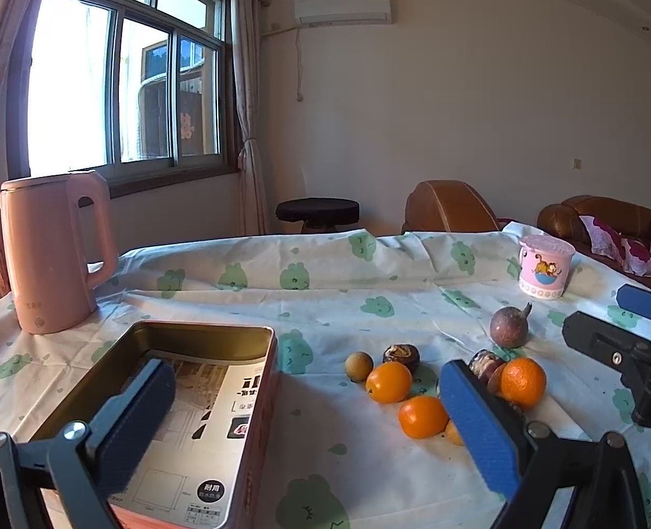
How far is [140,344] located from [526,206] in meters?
2.836

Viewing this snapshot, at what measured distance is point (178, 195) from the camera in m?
1.657

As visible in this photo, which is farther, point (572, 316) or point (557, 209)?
point (557, 209)

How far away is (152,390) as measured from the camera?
0.087 m

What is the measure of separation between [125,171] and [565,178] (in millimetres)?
3208

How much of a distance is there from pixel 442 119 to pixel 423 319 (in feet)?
7.768

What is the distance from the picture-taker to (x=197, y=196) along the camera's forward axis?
1.851 metres

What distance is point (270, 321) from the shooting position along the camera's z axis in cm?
36.5

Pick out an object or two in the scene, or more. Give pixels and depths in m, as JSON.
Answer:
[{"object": "open pink tin", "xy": [258, 415], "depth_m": 0.189}, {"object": "printed paper sheet", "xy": [190, 441], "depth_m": 0.199}]

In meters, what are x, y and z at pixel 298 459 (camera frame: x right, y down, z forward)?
(-0.017, 0.136, 0.192)

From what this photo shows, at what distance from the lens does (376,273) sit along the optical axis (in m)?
0.483

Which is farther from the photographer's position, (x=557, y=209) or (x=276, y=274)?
(x=557, y=209)

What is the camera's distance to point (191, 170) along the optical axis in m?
1.783

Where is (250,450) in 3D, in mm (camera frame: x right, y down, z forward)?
(-42, 108, 159)

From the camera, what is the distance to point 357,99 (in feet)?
7.592

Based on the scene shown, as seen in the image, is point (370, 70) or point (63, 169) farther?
point (370, 70)

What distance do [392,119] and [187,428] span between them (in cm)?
254.5

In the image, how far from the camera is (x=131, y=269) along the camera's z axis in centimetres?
44.0
